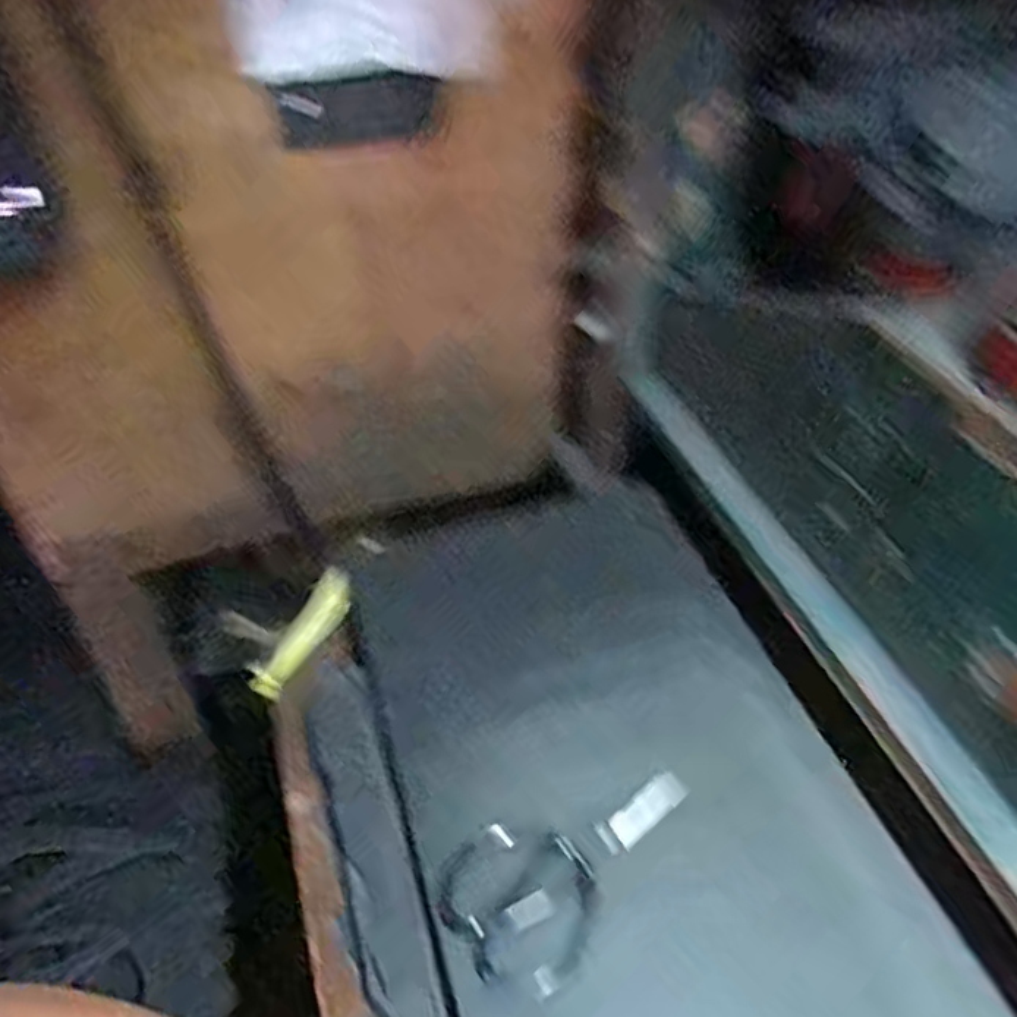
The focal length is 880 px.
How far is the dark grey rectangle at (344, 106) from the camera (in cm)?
89.1
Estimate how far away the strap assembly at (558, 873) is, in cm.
61.3
